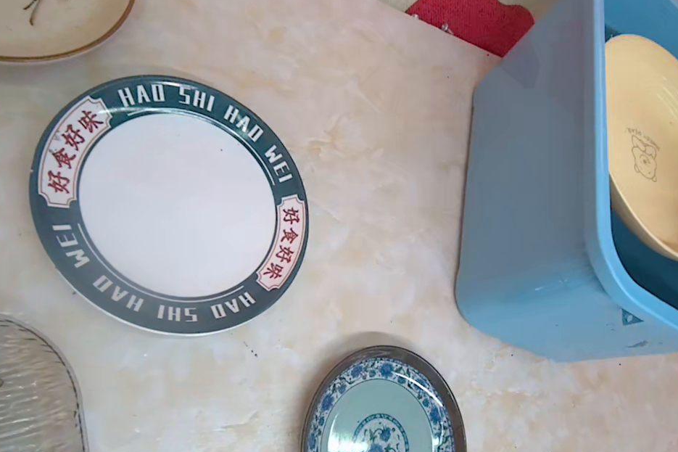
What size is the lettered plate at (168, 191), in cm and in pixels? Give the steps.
Physical size ≈ 17.8 cm
Edges: (120, 318), (218, 90)
Size in pixels = √((218 - 120)² + (318 - 90)²) = 248 px
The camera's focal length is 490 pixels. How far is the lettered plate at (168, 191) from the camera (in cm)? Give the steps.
Depth = focal length · physical size / size in pixels = 490 · 17.8 / 248 = 35.2 cm
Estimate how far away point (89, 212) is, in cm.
32.1
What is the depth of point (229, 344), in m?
0.35
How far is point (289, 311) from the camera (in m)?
0.39
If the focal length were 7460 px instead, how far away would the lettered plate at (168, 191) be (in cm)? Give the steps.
Depth = focal length · physical size / size in pixels = 7460 · 17.8 / 248 = 535.4 cm
